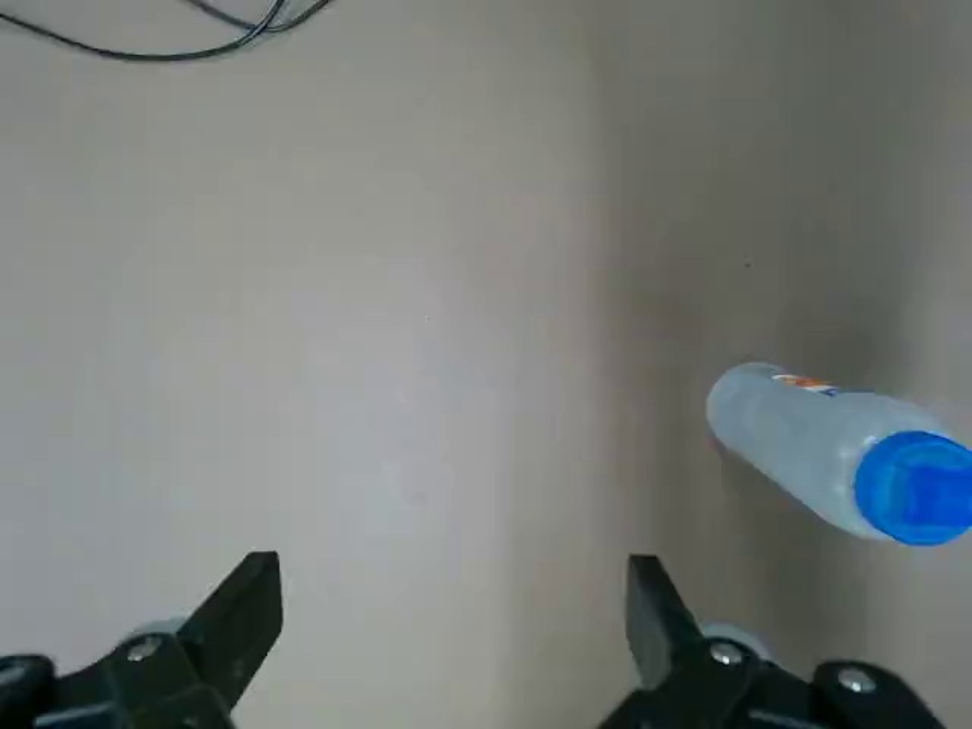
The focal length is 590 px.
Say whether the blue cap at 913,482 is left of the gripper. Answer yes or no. No.
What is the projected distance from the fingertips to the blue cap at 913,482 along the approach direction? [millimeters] 163 mm.
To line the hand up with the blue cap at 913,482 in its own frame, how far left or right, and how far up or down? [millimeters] Right: 236 mm, down: 29 mm.
